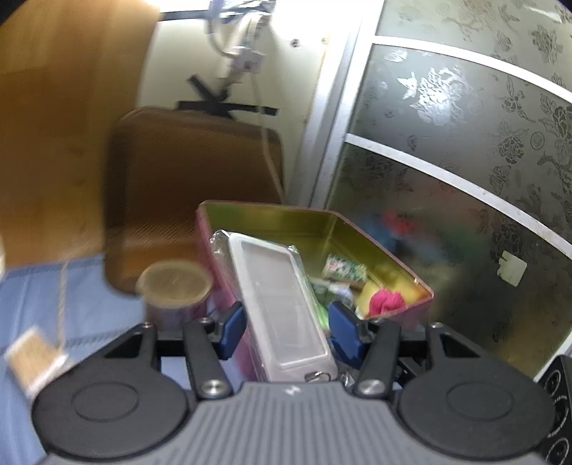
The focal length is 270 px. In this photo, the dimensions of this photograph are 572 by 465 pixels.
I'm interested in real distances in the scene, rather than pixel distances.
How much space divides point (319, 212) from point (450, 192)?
279 mm

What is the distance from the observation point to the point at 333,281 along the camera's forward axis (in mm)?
434

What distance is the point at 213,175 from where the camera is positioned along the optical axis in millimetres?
465

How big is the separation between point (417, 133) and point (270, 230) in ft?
1.219

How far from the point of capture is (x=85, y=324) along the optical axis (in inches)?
9.25

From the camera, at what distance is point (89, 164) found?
1.091ft

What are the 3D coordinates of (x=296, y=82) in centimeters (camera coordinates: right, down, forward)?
(0.9, -37.9, 53.6)

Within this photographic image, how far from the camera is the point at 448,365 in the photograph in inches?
2.44

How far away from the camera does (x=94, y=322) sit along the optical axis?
24.3 cm

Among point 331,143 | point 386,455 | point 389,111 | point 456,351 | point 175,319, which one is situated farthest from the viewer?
point 331,143

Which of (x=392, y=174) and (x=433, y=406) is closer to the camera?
(x=433, y=406)

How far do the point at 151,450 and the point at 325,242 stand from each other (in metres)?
0.561

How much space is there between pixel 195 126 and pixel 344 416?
476 millimetres

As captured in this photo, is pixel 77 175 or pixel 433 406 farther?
pixel 77 175

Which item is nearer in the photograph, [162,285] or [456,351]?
[456,351]

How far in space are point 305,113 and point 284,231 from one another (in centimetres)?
30.3

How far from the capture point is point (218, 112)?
0.449m

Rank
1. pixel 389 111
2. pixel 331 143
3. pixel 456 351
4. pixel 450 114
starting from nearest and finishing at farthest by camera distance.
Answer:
pixel 456 351 < pixel 450 114 < pixel 389 111 < pixel 331 143

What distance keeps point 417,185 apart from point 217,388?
550mm

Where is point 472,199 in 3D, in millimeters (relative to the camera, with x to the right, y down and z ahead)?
(347, -91, 424)

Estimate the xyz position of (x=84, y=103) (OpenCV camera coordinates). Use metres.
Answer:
(-0.324, -0.222, 0.273)

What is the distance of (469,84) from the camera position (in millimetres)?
369

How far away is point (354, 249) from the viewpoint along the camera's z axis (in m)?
0.536
